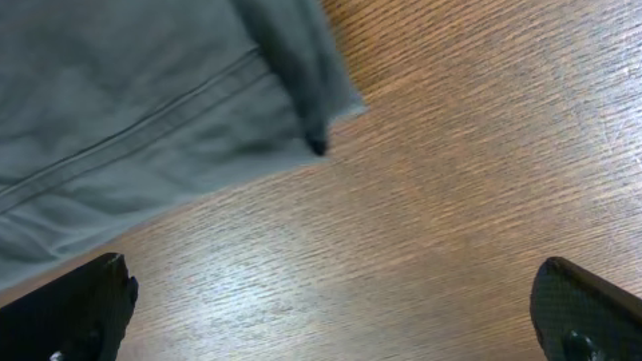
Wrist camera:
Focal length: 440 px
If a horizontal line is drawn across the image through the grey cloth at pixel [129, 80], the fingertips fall below it.
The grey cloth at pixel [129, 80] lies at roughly 19.0 centimeters from the camera.
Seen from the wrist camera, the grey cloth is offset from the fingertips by 9.0 centimeters to the left.
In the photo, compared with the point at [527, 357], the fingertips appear higher.
